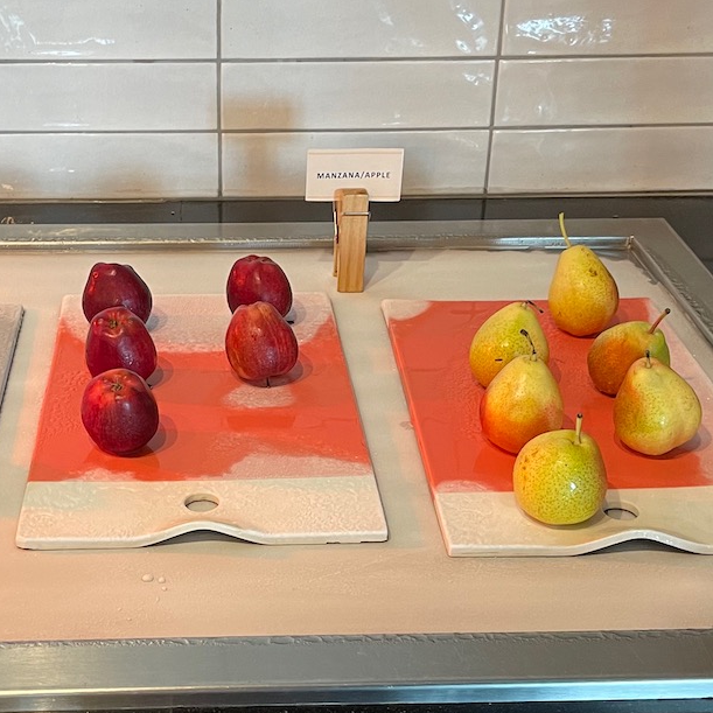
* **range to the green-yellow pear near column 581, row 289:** 5.0 ft.
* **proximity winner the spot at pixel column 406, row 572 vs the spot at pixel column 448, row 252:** The spot at pixel column 406, row 572.
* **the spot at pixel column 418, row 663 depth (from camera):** 3.9 ft.
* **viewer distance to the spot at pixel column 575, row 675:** 3.9 ft.
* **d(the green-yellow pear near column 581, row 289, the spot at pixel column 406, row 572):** 1.2 ft.
